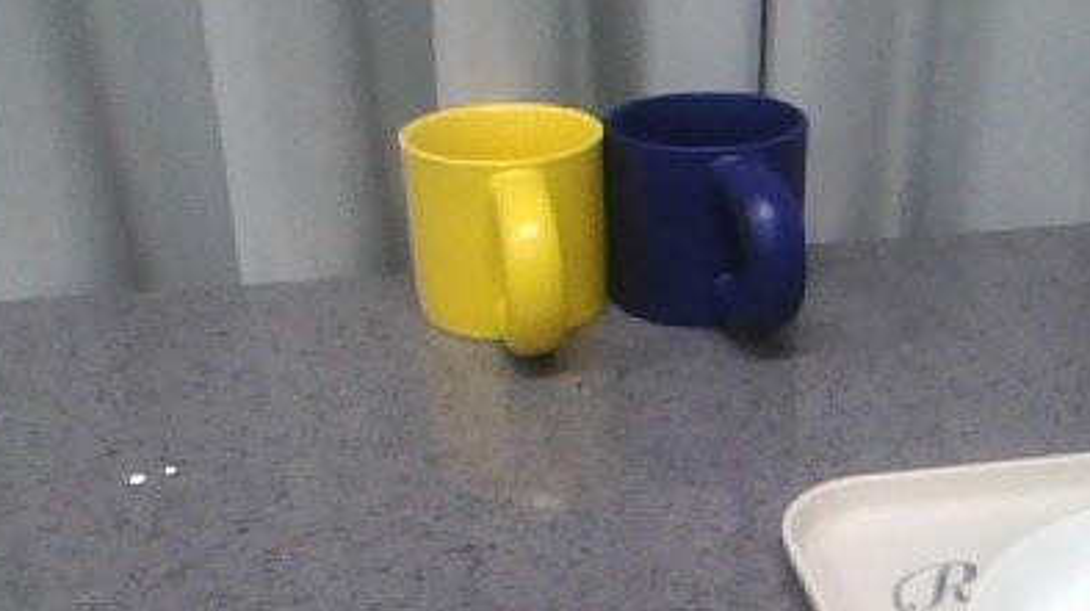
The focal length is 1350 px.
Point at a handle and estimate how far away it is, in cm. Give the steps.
Position in the image: (756, 297)
Edge pixels: (756, 157), (762, 334)
Size in pixels = sqrt((762 - 756)^2 + (334 - 157)^2) = 177 px
True size ≈ 7.1 cm
Depth = focal length * true size / size in pixels = 1350 * 7.1 / 177 = 54.2 cm
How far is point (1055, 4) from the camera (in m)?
0.628
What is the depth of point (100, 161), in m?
0.643
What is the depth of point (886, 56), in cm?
64.6
